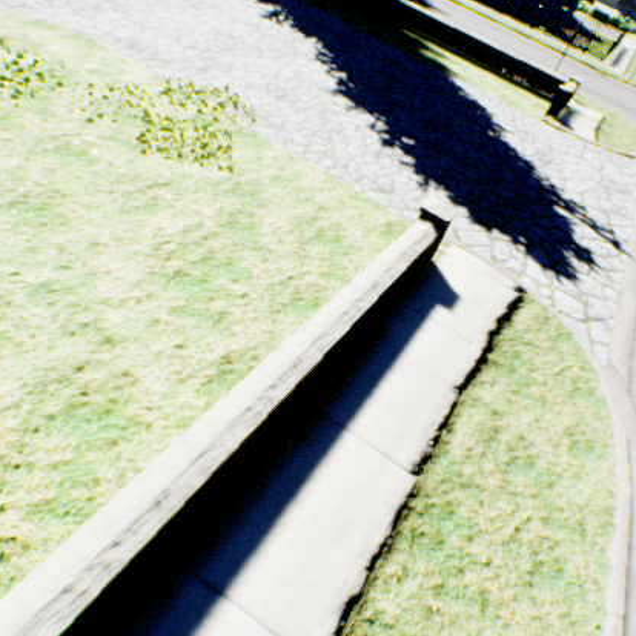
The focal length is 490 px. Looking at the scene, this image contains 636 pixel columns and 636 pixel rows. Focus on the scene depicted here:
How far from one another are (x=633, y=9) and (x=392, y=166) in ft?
299

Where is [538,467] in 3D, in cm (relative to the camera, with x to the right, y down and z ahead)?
(236, 159, 507)

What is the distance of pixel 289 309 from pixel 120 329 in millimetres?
1842

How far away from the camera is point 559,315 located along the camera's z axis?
7219 millimetres

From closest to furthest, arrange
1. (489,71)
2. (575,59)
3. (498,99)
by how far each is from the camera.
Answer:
(498,99), (489,71), (575,59)

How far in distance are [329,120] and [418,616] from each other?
9.28 m

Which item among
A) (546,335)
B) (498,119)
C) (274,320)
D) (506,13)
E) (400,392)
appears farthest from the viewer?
(506,13)

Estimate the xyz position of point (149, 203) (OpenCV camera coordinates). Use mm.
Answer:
(-2202, -1539, 6769)

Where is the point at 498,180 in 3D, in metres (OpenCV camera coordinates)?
(4.07, -3.10, 10.59)

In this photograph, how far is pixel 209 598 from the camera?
3.60 meters

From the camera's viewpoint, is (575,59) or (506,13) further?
(506,13)

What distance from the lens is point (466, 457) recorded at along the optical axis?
4951 mm

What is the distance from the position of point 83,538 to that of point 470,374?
14.1 ft

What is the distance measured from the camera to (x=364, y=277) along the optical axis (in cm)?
545

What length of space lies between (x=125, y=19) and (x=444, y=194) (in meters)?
8.19

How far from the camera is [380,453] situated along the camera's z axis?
4.75m

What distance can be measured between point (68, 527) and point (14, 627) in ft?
3.93

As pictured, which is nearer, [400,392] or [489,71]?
[400,392]

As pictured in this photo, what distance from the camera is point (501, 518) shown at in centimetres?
455

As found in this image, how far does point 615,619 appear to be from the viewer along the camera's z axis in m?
4.11

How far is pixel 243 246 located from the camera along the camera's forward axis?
21.7 ft

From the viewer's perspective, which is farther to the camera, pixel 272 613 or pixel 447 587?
pixel 447 587

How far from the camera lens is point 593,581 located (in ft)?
14.1
